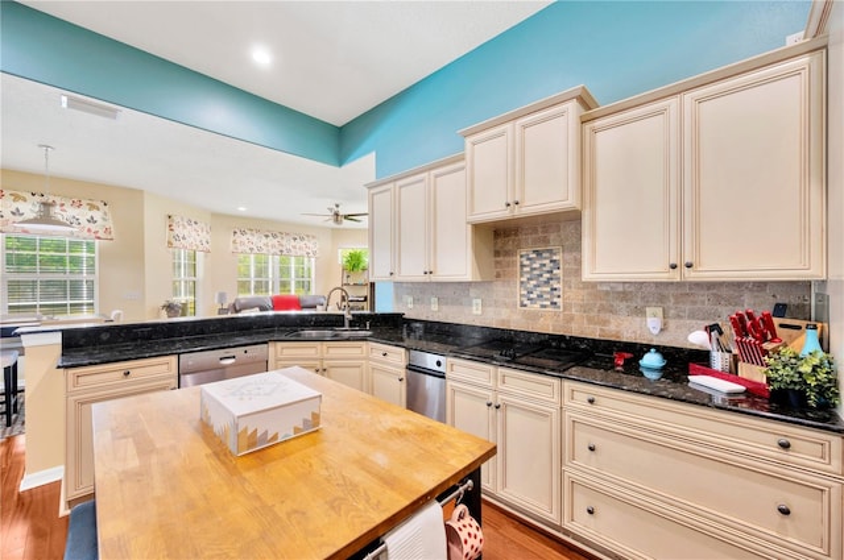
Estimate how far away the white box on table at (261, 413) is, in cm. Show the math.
Opposite edges: (201, 418), (321, 394)
True size ≈ 38.1 cm
Size in the image = sqrt((321 - 201)^2 + (418 - 394)^2) = 122 px
Focal length ≈ 350 px
Distance from the camera = focal length * true size / size in the image = 350 * 38.1 / 122 = 109.3 cm
